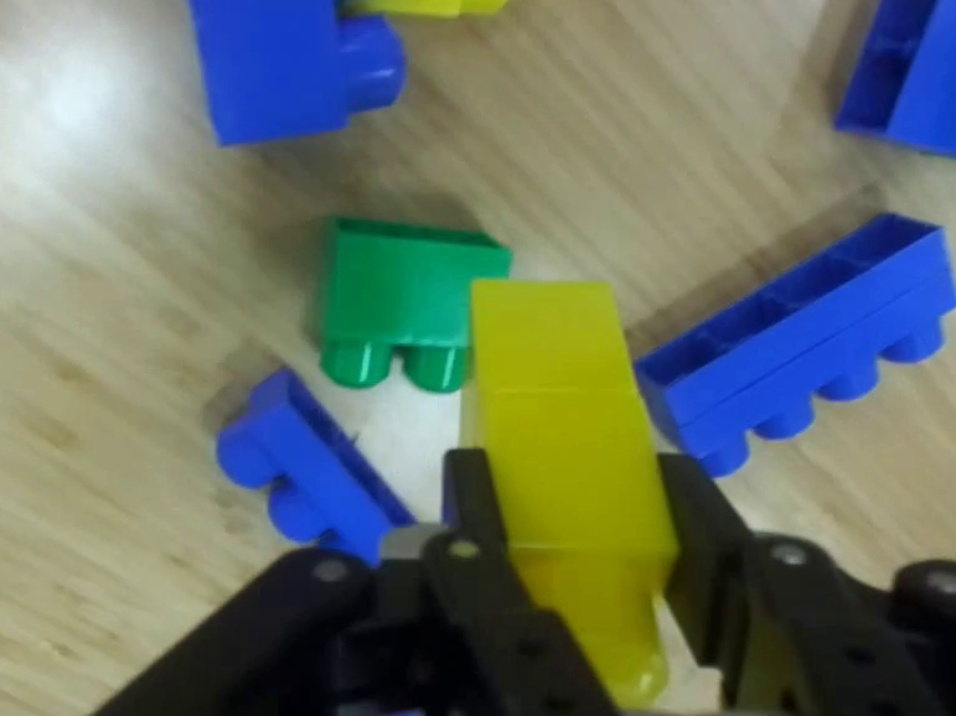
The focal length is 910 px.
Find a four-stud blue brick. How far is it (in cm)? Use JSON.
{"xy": [810, 341], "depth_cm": 35.8}
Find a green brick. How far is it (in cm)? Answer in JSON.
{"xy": [409, 290], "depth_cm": 31.4}
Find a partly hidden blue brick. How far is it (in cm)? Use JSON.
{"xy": [321, 473], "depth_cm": 33.1}
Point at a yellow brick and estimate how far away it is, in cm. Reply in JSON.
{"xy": [561, 444], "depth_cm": 16.1}
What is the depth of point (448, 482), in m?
0.155
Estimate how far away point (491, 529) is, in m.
0.134
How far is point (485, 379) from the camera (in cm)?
17.5
